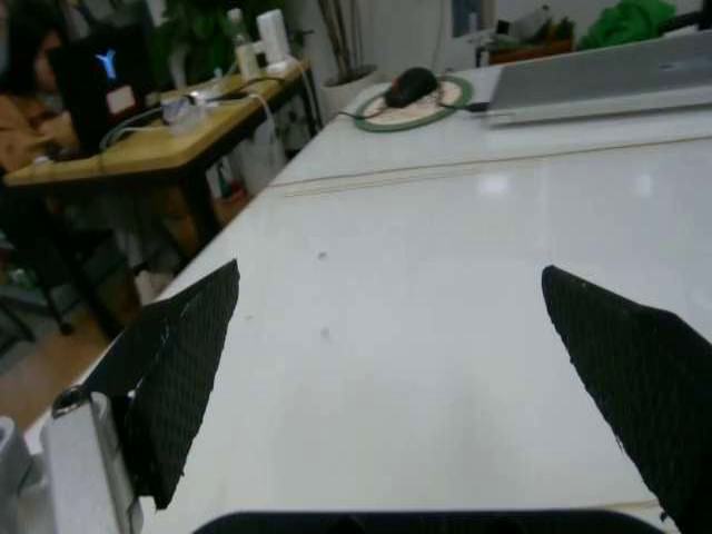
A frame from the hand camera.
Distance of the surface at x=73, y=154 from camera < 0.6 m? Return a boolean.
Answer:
False
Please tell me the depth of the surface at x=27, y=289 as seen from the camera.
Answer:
About 2.10 m.
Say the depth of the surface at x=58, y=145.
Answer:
About 1.36 m.
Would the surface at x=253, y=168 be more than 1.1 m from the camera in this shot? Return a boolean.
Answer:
True
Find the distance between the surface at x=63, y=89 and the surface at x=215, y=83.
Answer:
About 0.59 m.
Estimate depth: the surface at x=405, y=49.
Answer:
About 2.24 m.
